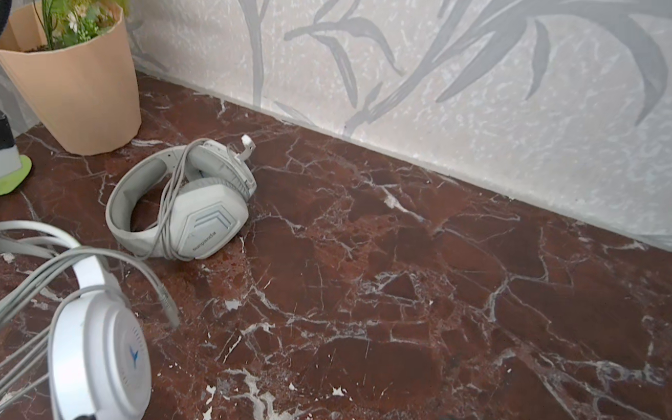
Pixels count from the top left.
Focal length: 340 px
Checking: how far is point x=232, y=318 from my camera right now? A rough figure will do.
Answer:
0.40 metres
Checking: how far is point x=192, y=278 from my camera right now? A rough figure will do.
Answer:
0.43 metres
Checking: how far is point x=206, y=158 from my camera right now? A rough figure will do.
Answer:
0.44 metres
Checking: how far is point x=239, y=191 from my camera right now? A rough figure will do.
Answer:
0.44 metres
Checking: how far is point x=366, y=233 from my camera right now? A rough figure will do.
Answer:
0.53 metres
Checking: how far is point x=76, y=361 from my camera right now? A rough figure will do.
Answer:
0.17 metres
